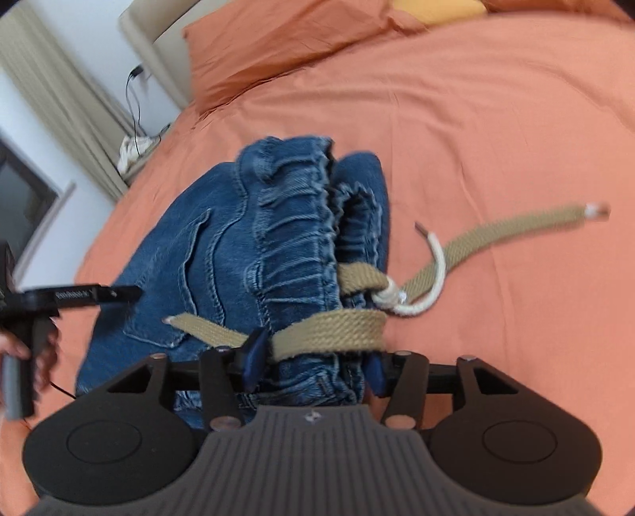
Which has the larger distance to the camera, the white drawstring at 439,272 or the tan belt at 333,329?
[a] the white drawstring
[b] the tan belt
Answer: a
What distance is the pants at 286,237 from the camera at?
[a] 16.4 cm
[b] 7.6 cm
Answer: a
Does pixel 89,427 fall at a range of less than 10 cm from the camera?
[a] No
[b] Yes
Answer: b
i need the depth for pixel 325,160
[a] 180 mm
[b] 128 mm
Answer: a
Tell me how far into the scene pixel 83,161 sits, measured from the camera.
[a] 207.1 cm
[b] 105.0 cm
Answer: b
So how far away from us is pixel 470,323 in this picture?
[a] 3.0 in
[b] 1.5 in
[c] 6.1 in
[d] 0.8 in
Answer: c
